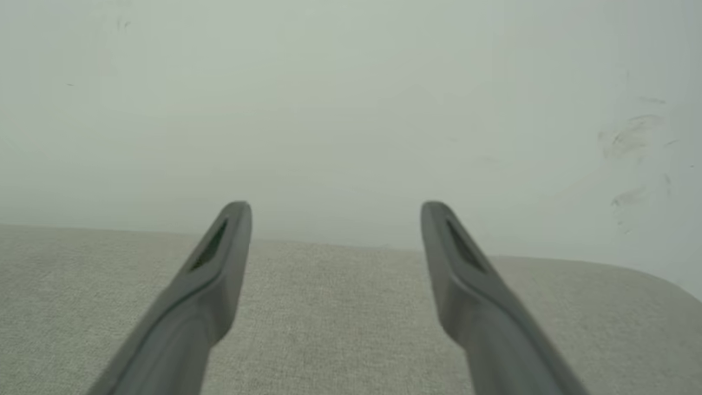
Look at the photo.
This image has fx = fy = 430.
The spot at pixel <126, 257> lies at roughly 45 cm from the camera.
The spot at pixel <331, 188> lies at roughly 67 cm from the camera.
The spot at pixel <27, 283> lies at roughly 39 cm from the camera.
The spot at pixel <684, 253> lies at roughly 67 cm from the camera.
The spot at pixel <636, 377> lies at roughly 33 cm from the camera.
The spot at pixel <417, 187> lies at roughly 66 cm from the camera.
